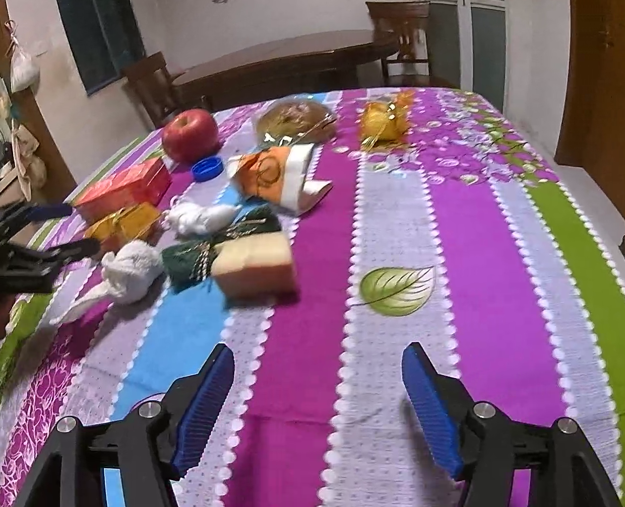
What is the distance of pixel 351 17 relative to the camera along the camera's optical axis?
169.0 centimetres

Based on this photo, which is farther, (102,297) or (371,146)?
(371,146)

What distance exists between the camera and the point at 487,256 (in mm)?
183

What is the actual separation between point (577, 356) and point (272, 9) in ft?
8.016

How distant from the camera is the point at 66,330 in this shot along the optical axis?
0.204 metres

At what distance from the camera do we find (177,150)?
14.23 inches

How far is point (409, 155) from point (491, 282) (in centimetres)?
17.7

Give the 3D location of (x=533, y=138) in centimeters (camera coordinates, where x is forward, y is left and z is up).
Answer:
(182.1, -168.8, 91.7)

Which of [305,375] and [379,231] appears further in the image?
[379,231]

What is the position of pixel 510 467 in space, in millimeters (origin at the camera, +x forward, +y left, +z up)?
(44, -42, -45)

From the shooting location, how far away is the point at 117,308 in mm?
211

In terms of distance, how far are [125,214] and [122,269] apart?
0.248ft

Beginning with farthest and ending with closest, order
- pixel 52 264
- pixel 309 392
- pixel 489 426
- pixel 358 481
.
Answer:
pixel 52 264
pixel 309 392
pixel 358 481
pixel 489 426

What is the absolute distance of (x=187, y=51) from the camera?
1.938 meters

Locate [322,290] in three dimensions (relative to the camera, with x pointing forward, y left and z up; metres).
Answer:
(0.189, -0.006, -0.023)

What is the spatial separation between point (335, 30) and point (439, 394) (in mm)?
2314

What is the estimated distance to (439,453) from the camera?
0.060 metres

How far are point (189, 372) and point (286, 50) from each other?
1379mm

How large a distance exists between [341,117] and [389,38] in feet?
3.660

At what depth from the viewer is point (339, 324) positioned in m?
0.168

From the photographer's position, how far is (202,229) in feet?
0.700

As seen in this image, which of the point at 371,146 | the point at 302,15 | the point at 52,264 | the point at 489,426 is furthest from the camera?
the point at 302,15

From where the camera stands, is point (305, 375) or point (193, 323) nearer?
point (305, 375)
